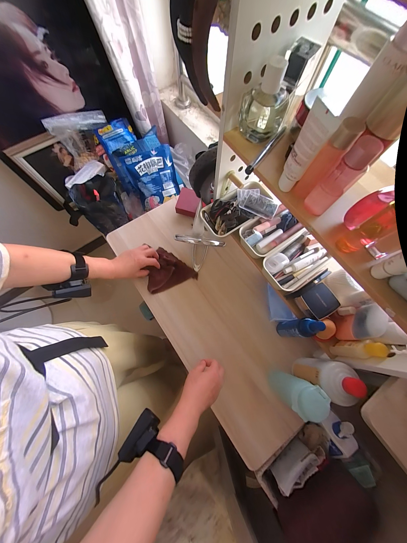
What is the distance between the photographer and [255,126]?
0.33 m

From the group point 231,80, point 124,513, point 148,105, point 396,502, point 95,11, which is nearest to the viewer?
point 124,513

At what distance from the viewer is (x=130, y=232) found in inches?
24.94

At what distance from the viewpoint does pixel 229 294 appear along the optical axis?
0.59m

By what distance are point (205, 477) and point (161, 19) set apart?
187.4 cm

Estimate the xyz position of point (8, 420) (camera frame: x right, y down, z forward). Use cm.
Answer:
(-19.8, 15.1, 19.3)

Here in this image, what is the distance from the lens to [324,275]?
0.44 m

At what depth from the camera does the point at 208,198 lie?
50.7 centimetres

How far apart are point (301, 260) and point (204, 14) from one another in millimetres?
453

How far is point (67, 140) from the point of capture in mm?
714

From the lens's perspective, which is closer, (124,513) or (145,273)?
(124,513)

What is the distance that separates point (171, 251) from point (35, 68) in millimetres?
678

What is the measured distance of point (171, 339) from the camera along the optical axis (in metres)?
0.54

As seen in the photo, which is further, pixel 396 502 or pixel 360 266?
pixel 396 502

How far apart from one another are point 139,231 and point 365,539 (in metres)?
0.94

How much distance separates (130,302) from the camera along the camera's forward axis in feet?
3.59

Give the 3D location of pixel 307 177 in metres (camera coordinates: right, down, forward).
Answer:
(0.151, -0.137, 0.276)

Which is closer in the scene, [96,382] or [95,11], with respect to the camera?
[96,382]

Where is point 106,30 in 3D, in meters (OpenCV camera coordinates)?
(-0.272, -0.674, 0.533)

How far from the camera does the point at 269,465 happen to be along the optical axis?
48.6 cm

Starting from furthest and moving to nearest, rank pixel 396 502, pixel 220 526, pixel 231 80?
pixel 220 526, pixel 396 502, pixel 231 80

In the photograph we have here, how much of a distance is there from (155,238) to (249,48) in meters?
0.48

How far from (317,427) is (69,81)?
126.0 cm
